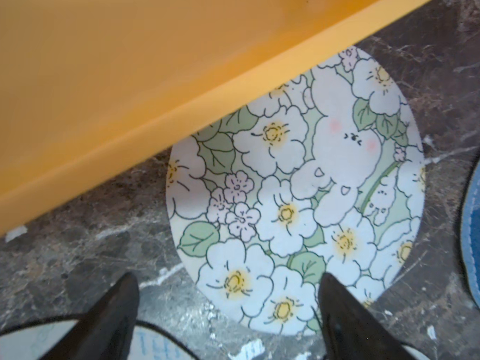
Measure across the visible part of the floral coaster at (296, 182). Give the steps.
Actual size: about 17.9 cm
Edge pixels: (188, 271), (420, 141)
Size in the image = sqrt((420 - 188)^2 + (271 - 141)^2) = 266 px
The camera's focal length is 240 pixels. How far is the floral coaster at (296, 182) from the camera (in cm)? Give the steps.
Depth = focal length * actual size / size in the image = 240 * 17.9 / 266 = 16.2 cm
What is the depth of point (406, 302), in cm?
17.5
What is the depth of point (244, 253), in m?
0.145
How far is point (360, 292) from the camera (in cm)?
16.5
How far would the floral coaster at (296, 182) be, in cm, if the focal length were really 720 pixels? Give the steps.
Depth = focal length * actual size / size in the image = 720 * 17.9 / 266 = 48.5 cm
